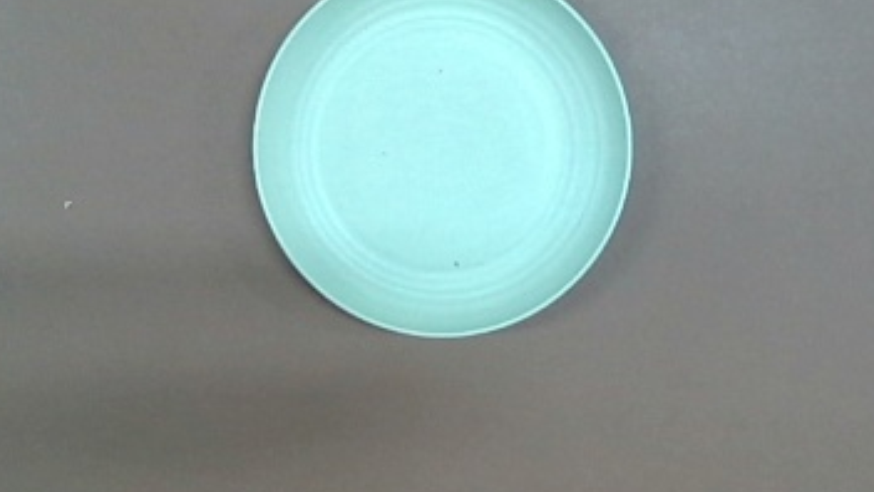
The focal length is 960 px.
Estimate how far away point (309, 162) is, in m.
0.581
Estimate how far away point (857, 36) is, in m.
0.589
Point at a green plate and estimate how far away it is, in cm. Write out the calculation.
Location: (443, 135)
Edges: (254, 147), (629, 147)
Size in the image = 629 - 254 = 375 px
Actual size ≈ 22.3 cm
Distance = focal length × actual size / size in the image = 960 × 22.3 / 375 = 57.1 cm
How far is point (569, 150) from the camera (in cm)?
58.6
